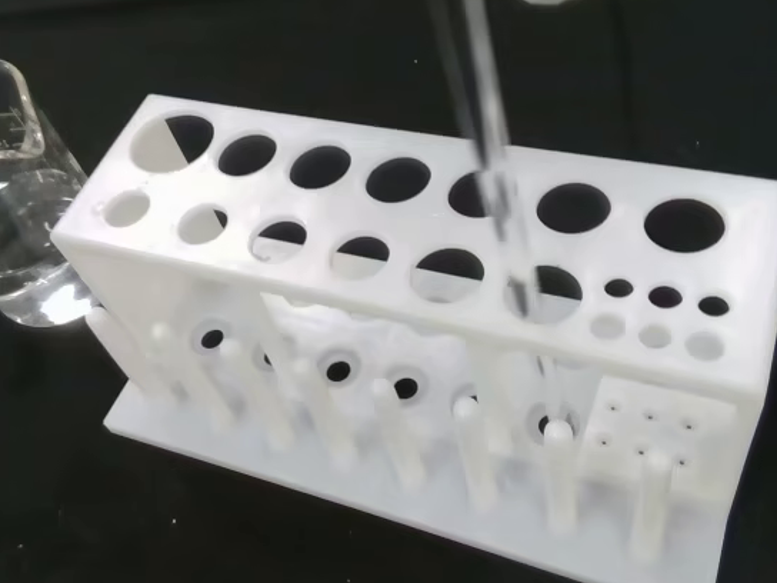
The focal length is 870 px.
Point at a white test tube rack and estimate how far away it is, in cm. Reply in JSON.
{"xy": [314, 336], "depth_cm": 36.1}
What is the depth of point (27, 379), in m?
0.378
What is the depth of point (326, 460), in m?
0.326
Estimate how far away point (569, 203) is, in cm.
37.5
